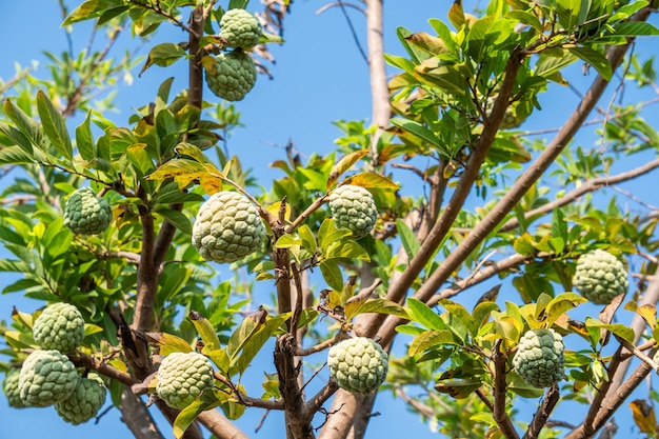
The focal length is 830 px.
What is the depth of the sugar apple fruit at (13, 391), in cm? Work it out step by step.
Edge pixels: (11, 369), (16, 409)
Physical size ≈ 13.9 cm
Size in pixels = √((16 − 11)² + (409 − 369)²) = 40 px
Depth = focal length × physical size / size in pixels = 830 × 13.9 / 40 = 288.4 cm
